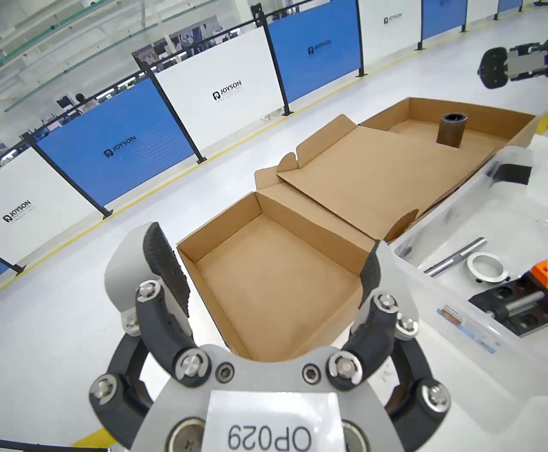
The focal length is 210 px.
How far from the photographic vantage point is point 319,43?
8.168ft

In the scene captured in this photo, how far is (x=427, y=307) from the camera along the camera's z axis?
0.23 meters

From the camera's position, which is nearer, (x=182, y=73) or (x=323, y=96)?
(x=182, y=73)

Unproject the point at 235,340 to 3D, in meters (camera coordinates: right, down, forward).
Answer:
(-0.042, 0.158, 0.290)

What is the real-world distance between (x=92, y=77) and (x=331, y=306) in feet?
13.88

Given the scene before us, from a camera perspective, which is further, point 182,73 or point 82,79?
point 82,79

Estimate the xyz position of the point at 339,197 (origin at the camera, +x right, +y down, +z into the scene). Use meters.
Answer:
(0.145, -0.062, 0.397)

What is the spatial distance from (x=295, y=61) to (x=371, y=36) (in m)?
1.31

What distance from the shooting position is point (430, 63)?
105.34 inches

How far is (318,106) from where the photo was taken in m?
2.71

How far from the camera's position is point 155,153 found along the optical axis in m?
2.40

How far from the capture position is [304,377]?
59mm

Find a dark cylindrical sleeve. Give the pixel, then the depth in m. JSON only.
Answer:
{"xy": [451, 128], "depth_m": 0.425}

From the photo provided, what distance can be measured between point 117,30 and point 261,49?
7.461 ft

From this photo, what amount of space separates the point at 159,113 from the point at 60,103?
1769mm

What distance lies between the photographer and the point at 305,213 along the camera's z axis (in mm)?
372

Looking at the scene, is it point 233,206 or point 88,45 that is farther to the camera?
point 88,45

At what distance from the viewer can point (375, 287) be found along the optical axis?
90 mm
